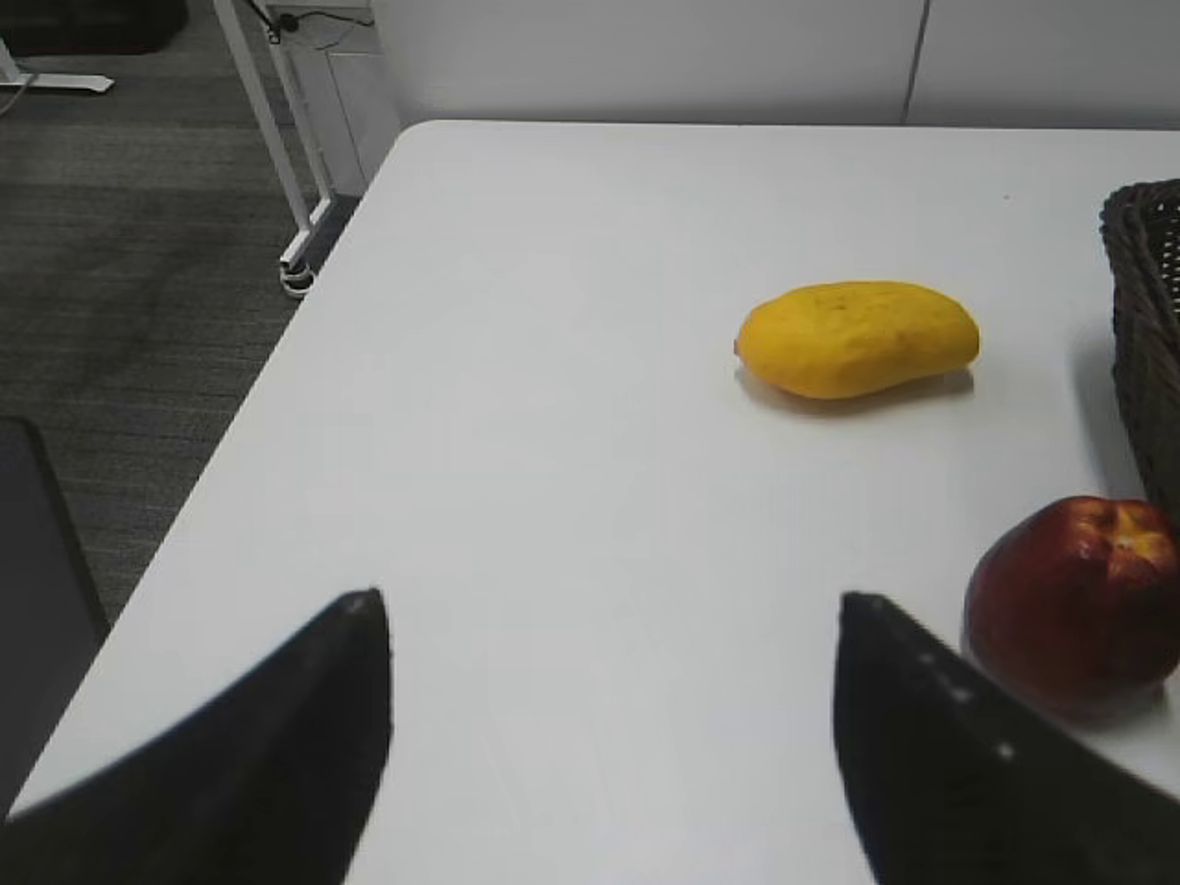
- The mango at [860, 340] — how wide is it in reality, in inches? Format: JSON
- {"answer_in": 2.4}
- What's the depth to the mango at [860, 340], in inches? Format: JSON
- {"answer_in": 17.4}
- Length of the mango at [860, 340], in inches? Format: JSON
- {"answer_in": 4.7}
